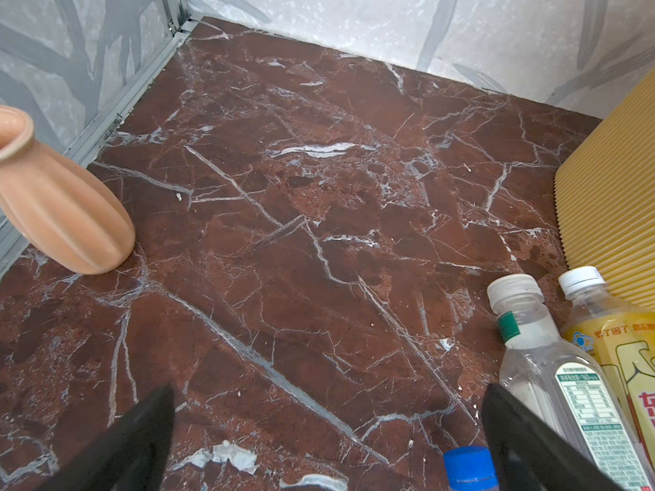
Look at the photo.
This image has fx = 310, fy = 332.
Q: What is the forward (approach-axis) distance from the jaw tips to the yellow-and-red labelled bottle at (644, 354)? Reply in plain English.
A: Ignoring sideways offset, the yellow-and-red labelled bottle at (644, 354) is ahead of the fingertips along the gripper's axis by 9.6 cm.
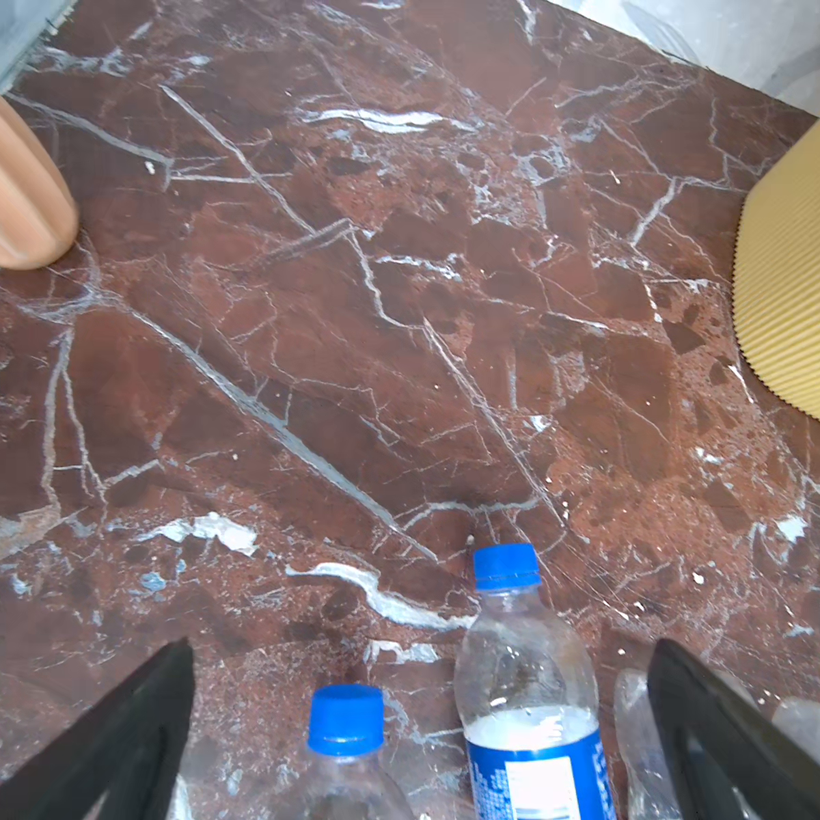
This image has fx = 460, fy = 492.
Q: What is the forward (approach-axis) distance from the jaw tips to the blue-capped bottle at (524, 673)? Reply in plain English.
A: Ignoring sideways offset, the blue-capped bottle at (524, 673) is ahead of the fingertips along the gripper's axis by 6.0 cm.
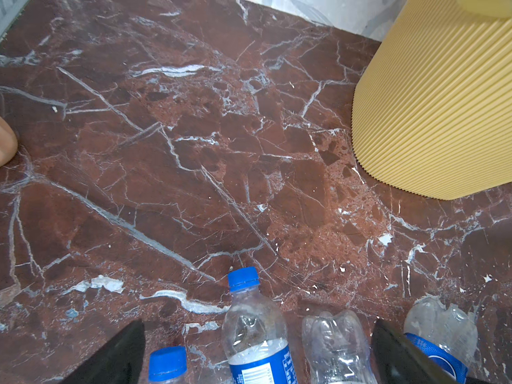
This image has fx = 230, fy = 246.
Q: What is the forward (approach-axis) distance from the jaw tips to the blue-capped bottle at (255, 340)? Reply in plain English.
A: Ignoring sideways offset, the blue-capped bottle at (255, 340) is ahead of the fingertips along the gripper's axis by 6.4 cm.
